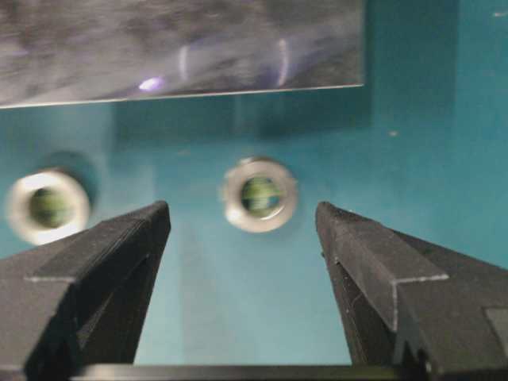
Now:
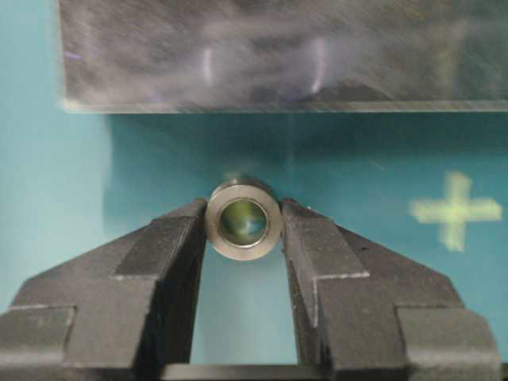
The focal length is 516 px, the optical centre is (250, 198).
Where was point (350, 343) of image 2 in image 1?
on the gripper
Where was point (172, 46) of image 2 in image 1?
out of view
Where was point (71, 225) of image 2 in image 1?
out of view
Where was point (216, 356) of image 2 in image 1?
hidden
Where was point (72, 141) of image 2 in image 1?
out of view
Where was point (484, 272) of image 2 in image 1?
[297, 248]
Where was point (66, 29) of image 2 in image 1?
out of view
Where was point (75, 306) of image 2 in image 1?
out of view
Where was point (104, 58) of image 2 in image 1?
out of view
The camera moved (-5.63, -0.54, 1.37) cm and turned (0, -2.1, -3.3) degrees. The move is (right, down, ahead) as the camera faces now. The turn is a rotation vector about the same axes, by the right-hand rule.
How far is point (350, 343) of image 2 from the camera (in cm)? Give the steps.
Match in image 1: it moves with the camera, so can't triangulate
Depth by eye ≈ 7.4 cm
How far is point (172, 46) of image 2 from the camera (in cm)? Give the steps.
Match in image 1: out of view, so can't triangulate
Depth by eye ≈ 13.3 cm
